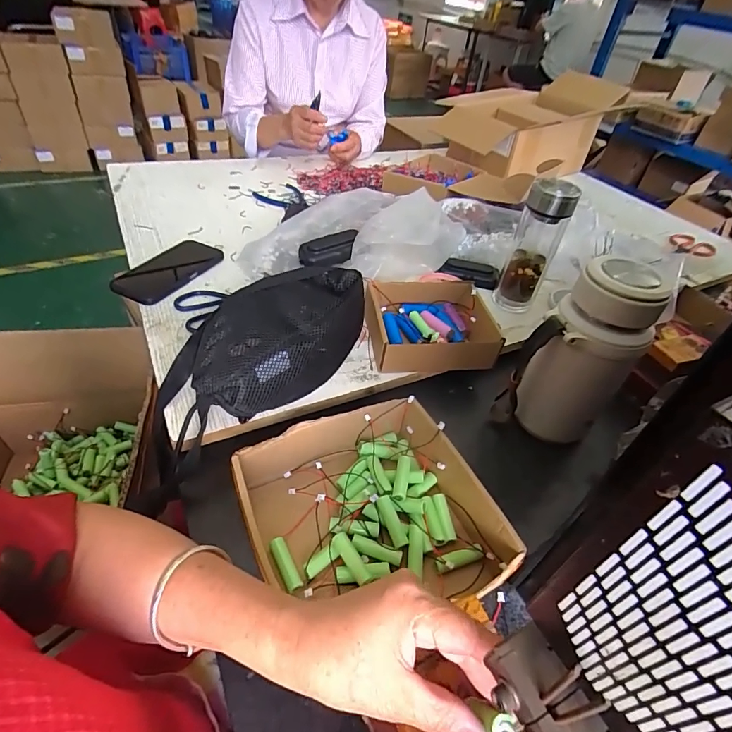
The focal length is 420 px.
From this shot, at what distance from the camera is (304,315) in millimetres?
491

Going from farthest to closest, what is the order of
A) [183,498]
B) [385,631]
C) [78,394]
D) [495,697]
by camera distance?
[78,394] > [183,498] > [385,631] > [495,697]

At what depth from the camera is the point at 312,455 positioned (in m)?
0.46

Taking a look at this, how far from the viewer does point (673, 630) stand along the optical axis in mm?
123

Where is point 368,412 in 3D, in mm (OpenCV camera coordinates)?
(3, 50, 464)

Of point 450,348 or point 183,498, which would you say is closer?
point 183,498

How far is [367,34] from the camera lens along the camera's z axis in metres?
1.12

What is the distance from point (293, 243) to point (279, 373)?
0.32 meters

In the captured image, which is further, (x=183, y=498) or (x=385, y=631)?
(x=183, y=498)

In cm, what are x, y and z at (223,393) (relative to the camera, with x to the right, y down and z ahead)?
(-14.2, 2.7, 42.2)

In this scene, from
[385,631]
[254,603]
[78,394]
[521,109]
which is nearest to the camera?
[385,631]

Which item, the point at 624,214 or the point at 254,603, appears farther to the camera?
the point at 624,214

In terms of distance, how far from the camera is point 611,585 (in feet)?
0.46

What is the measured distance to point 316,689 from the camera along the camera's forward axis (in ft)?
0.71

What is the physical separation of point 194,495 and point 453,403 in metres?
0.34

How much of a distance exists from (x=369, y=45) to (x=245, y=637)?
49.49 inches

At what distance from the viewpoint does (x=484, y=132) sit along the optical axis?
48.78 inches

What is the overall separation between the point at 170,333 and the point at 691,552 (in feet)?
1.87

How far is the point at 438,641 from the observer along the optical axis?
21.3 cm

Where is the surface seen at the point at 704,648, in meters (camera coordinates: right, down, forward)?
(0.092, 0.076, 0.115)

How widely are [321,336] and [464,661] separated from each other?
0.34 metres

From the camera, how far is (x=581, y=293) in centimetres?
43.0

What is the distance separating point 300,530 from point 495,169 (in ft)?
3.41
